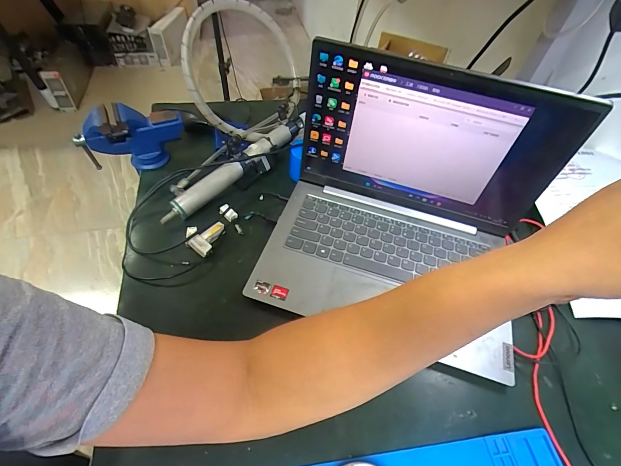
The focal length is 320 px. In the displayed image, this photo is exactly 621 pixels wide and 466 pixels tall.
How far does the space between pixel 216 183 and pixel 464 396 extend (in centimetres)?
42.7

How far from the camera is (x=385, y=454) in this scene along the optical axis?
1.028 ft

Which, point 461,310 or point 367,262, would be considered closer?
point 461,310

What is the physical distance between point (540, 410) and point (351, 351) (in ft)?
0.865

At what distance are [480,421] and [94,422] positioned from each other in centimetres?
35.0

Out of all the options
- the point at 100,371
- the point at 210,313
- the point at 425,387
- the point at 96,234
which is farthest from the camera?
the point at 96,234

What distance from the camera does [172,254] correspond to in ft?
1.437

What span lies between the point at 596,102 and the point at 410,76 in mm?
188

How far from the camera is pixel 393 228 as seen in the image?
1.560 feet

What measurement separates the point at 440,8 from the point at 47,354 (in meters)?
1.333

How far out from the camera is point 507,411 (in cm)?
34.6

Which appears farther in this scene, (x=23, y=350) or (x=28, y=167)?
(x=28, y=167)

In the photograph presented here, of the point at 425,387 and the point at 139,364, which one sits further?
the point at 425,387

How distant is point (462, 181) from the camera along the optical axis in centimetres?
44.4

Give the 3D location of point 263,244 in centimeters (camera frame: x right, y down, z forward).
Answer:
(-6.6, 1.6, 45.5)

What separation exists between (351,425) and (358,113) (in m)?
0.365

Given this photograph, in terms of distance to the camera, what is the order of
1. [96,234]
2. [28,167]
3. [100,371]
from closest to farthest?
[100,371] → [96,234] → [28,167]

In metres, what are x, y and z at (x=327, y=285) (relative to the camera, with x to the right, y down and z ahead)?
(0.022, 0.066, 0.409)

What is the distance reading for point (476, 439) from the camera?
327 millimetres

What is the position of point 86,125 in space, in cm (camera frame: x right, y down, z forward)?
(-32.2, -15.4, 46.5)

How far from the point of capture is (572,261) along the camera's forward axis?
17.6 cm

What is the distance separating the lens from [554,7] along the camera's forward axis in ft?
2.052

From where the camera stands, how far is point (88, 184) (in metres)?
1.616
